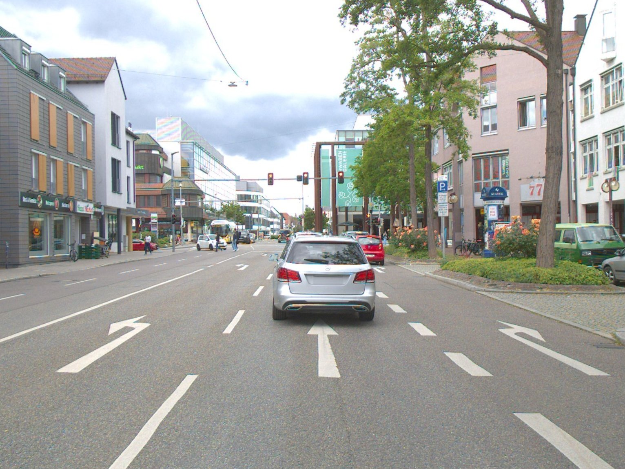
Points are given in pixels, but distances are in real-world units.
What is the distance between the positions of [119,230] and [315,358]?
5407cm

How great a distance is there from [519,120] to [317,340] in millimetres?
43407

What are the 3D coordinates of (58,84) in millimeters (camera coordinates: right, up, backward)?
(-15059, 8487, -39407)

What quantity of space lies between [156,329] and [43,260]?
26447 millimetres

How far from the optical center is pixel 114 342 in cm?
915

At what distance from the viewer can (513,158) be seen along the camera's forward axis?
4928cm

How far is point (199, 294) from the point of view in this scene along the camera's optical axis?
16.6m

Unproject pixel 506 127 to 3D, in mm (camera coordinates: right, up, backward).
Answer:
(14743, 7747, -49789)

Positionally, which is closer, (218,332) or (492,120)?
(218,332)

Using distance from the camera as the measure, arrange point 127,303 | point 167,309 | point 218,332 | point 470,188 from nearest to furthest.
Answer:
point 218,332 < point 167,309 < point 127,303 < point 470,188

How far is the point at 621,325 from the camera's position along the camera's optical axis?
36.7 feet

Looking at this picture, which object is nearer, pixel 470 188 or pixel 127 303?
pixel 127 303

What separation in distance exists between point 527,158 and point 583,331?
39913 millimetres

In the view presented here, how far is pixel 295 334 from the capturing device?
1019 centimetres

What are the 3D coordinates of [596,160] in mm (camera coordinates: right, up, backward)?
(17402, 4344, -40009)

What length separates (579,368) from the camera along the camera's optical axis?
7.57 m

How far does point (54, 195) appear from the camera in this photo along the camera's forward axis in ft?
119

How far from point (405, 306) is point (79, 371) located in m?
8.34

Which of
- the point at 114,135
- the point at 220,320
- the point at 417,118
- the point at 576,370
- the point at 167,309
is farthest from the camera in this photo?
the point at 114,135

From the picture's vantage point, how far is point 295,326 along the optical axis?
1097 cm

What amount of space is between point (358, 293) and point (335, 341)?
4.98 feet

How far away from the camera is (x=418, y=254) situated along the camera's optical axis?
121 feet

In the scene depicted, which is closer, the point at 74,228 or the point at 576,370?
the point at 576,370
